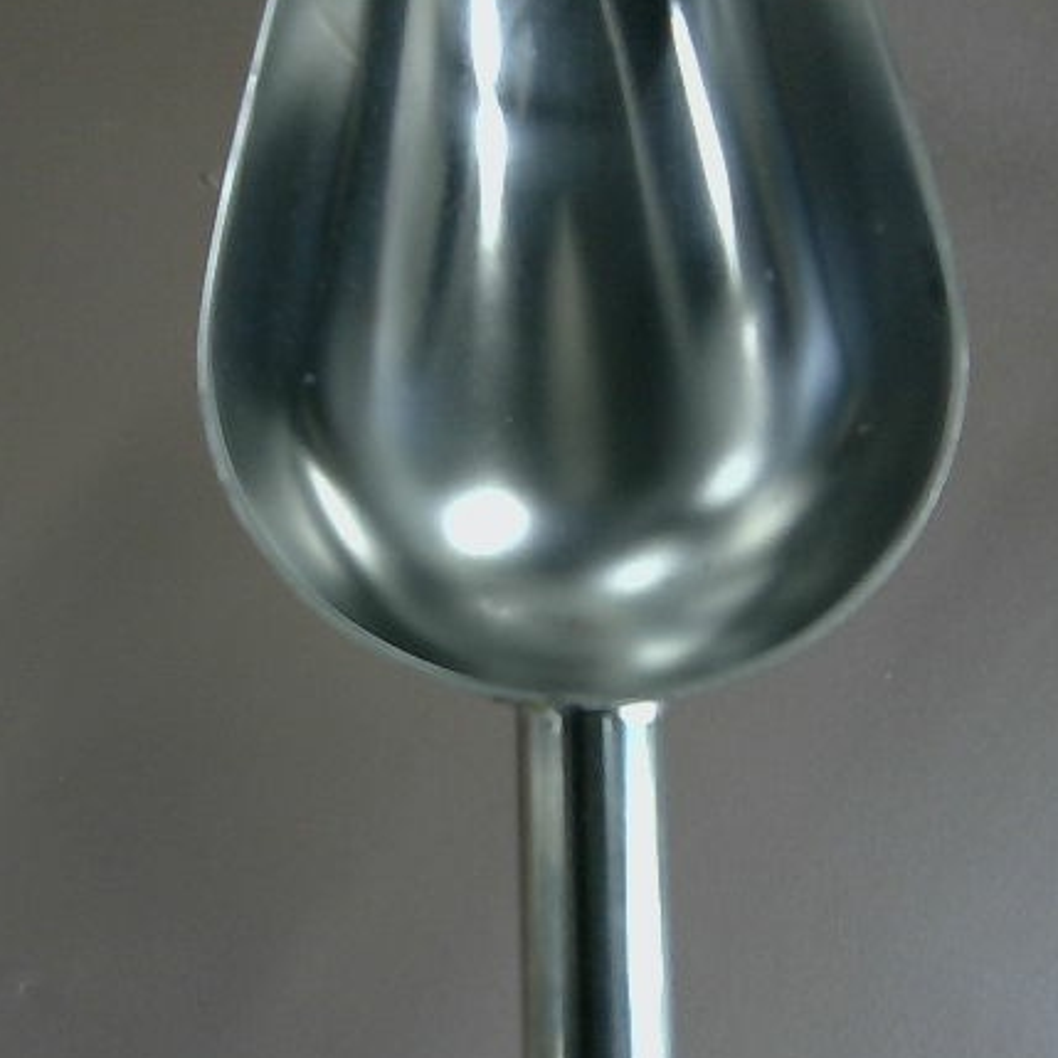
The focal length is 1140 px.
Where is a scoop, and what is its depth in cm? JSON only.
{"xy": [583, 351], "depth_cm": 16.0}
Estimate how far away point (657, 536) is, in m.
0.152
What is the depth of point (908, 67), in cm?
34.0
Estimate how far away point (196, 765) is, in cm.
31.5
